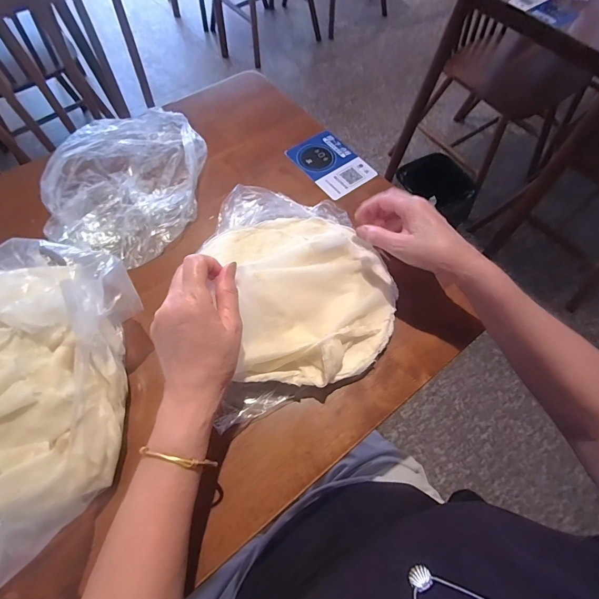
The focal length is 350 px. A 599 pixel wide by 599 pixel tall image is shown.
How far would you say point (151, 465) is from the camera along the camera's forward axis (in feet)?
0.88

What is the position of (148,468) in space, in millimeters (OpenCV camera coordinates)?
(-115, 129, 267)

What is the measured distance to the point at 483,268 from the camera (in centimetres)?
34.2

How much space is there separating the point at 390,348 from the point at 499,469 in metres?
0.89

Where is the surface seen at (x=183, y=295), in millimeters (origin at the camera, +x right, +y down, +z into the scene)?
(-94, -4, 285)

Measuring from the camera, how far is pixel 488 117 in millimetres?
1691

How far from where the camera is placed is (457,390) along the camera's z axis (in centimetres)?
112.0

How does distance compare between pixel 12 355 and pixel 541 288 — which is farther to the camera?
pixel 541 288

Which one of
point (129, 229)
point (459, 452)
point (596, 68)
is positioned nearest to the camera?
point (129, 229)

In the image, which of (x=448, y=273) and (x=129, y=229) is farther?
(x=129, y=229)

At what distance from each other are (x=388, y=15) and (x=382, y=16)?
4.1cm

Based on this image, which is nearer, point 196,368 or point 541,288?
point 196,368

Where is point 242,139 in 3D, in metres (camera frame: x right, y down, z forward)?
(-0.093, -0.260, 0.567)

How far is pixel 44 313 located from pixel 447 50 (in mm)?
1238

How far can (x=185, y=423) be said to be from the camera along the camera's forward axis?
11.00 inches

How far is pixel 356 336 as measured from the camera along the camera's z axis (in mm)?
386

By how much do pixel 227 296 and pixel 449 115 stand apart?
6.296 feet

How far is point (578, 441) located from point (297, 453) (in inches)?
11.04

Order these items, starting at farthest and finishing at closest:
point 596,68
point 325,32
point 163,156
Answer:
1. point 325,32
2. point 596,68
3. point 163,156

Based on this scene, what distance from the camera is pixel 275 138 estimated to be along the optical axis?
1.878ft

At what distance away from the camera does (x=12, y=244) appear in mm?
356

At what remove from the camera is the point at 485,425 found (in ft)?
3.51

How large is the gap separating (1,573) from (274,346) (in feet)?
0.80
